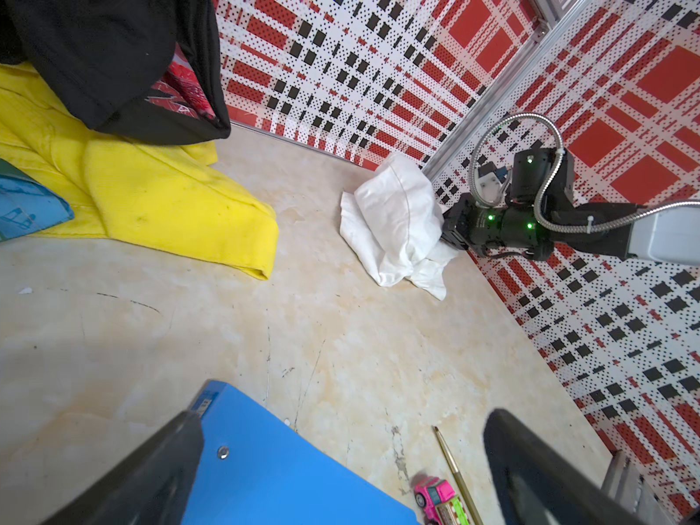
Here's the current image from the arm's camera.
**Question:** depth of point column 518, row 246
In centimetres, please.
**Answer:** I'd say 42 cm.

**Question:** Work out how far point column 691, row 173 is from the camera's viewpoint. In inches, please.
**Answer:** Roughly 21 in.

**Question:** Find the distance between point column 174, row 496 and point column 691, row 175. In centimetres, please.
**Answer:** Somewhere around 83 cm.

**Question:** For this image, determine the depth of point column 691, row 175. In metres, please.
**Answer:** 0.54 m, roughly.

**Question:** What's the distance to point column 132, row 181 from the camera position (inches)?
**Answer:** I'd estimate 11 in.

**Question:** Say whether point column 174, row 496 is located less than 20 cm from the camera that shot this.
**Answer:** yes

